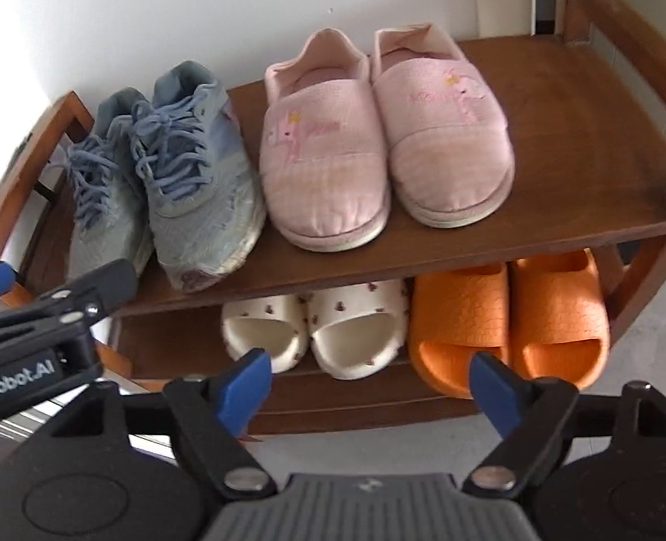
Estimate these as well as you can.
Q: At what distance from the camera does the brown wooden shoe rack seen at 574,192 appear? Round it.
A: about 28 centimetres
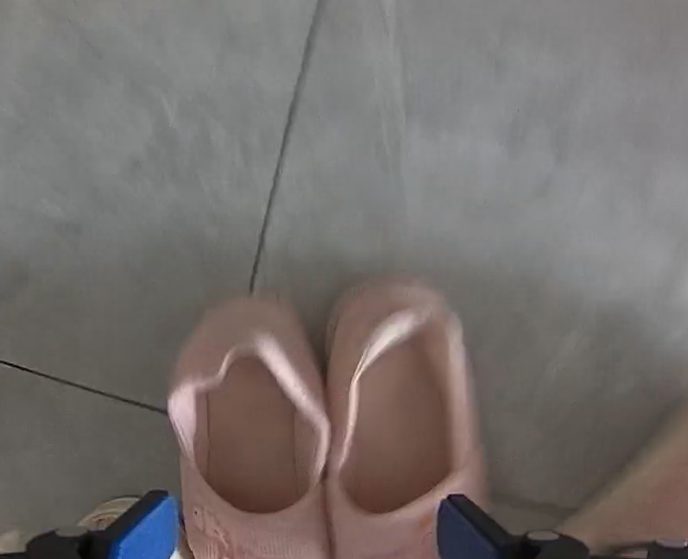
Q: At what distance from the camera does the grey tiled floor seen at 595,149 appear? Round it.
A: about 40 centimetres
